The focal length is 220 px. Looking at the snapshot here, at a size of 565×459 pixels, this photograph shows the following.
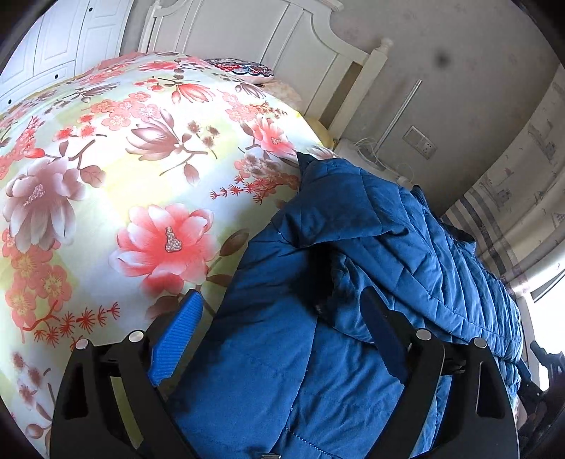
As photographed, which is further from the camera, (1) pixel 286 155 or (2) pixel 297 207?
(1) pixel 286 155

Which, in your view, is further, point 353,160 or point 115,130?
point 353,160

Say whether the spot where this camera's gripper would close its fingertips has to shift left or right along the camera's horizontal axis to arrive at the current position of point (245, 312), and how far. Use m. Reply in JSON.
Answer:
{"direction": "left", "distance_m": 0.021}

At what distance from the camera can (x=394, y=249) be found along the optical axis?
138mm

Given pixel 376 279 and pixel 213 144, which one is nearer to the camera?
pixel 376 279

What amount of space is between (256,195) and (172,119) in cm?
11.7

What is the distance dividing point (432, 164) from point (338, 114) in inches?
20.15

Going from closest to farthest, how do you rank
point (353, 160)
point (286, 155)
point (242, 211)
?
point (242, 211), point (286, 155), point (353, 160)

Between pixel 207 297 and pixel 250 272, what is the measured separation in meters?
0.032

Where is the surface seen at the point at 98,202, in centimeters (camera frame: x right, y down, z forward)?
(-12.8, -2.1, 10.9)

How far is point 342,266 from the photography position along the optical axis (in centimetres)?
13.2

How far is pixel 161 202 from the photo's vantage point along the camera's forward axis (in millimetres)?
148

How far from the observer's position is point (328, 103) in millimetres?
844

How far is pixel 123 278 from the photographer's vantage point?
4.24 inches

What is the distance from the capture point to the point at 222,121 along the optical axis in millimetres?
225

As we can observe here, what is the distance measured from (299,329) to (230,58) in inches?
42.16

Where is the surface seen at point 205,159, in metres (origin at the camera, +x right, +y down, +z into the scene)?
(-0.075, -0.071, 0.193)

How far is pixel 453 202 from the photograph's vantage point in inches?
35.27

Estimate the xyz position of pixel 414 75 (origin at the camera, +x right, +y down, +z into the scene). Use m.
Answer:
(0.559, -0.678, 0.625)

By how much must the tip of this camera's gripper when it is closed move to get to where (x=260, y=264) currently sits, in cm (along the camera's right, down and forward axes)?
(-1.4, -1.5, 0.4)

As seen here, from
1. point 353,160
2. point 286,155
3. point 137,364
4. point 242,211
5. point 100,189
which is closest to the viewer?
point 137,364

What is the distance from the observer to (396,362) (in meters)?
0.063

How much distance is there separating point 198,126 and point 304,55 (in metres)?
0.878

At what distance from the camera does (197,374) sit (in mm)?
83

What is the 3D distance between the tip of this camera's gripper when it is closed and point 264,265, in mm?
19

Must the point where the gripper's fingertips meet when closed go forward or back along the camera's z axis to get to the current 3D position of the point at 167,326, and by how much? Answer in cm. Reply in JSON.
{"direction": "back", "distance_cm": 5.6}

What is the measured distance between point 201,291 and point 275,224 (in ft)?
0.225
